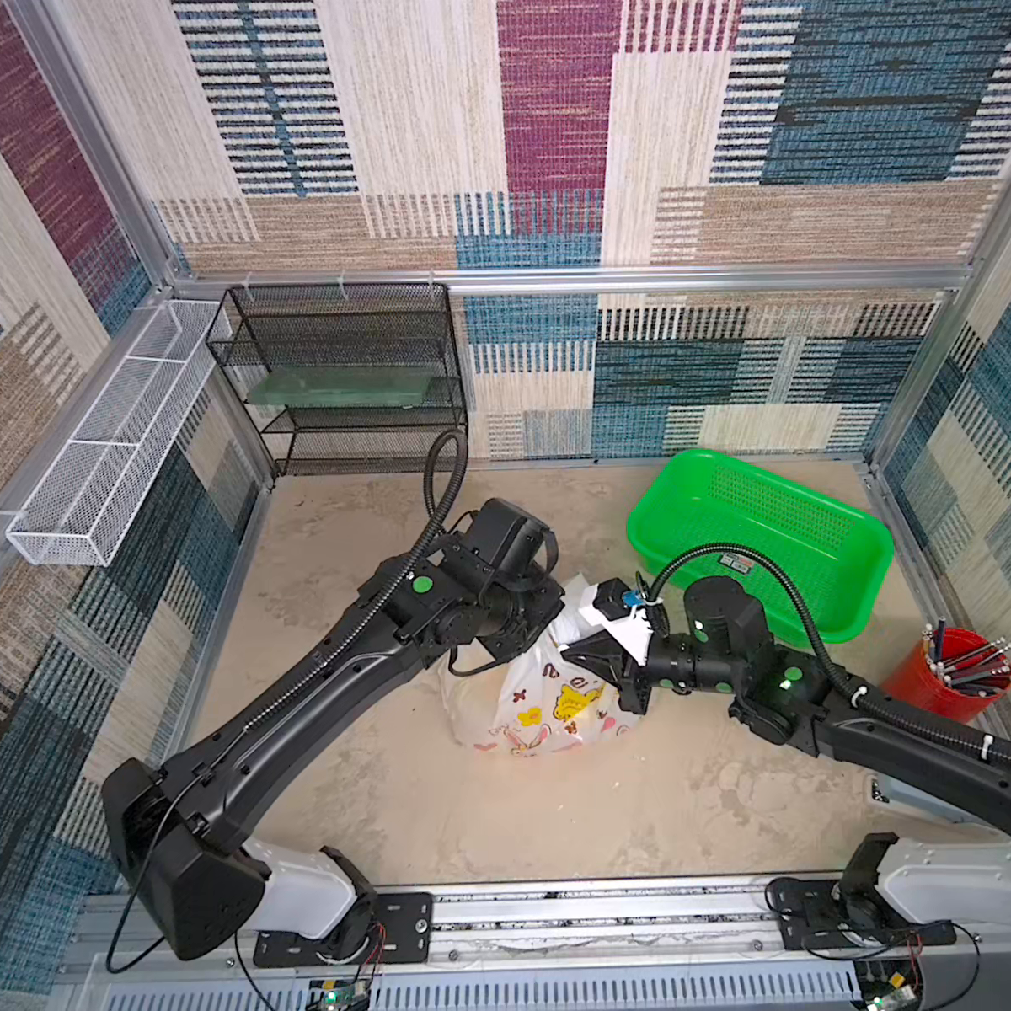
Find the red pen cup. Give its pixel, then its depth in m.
(959, 671), 0.838 m
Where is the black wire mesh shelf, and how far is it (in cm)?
(343, 377), 109.1 cm
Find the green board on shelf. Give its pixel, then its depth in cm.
(312, 386), 100.1 cm
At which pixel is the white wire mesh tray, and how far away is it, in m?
(82, 513), 0.714 m
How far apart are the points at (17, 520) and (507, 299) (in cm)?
69.1
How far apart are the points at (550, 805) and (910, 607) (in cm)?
65.9
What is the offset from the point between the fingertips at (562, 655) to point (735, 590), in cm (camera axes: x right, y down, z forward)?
16.0, -8.7, -12.9
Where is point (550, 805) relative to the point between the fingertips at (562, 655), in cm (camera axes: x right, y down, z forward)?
-1.3, 22.2, 11.4
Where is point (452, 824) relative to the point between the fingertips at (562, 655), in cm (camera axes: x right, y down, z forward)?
-14.0, 24.0, 10.1
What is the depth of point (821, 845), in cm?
81.0
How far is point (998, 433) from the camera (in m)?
0.945
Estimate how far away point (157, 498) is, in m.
0.939
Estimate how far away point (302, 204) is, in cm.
87.7
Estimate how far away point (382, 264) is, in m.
0.950
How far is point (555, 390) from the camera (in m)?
1.153
